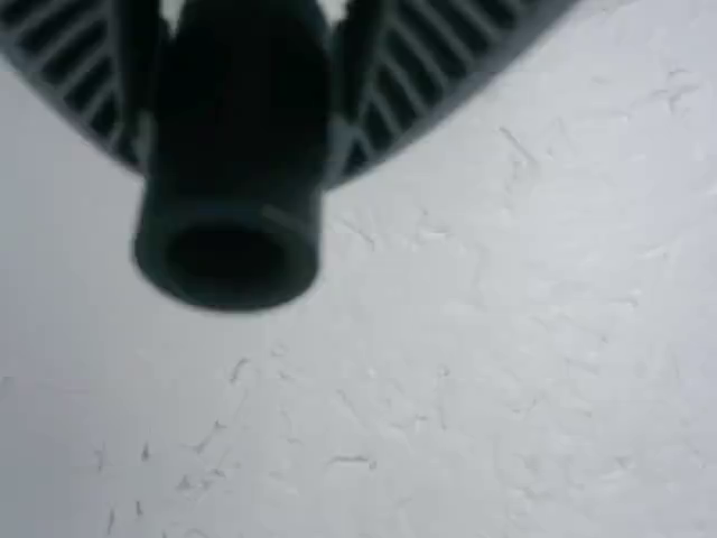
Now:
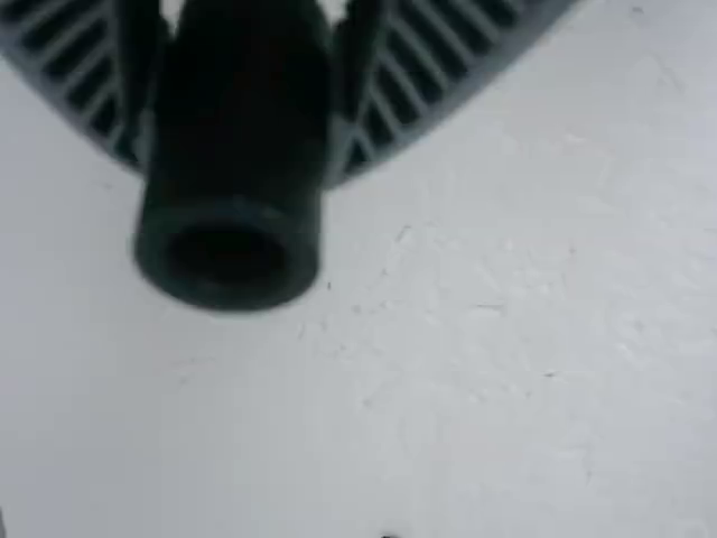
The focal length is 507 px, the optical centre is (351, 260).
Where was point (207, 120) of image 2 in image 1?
on the gripper
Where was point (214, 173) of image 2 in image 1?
on the gripper
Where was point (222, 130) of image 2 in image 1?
on the gripper
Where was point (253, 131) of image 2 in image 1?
on the gripper
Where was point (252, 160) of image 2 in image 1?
on the gripper
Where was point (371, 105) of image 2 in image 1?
on the gripper
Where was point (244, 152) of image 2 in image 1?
on the gripper
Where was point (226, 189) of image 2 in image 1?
on the gripper
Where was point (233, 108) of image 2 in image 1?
on the gripper
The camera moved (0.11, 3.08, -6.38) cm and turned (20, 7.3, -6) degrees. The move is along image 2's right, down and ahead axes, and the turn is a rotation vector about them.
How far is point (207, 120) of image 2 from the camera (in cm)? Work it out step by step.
In image 1: it moves with the camera, so can't triangulate
Depth by eye ~ 5.3 cm
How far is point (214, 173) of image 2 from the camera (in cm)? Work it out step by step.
In image 1: it moves with the camera, so can't triangulate
Depth by eye ~ 5.0 cm
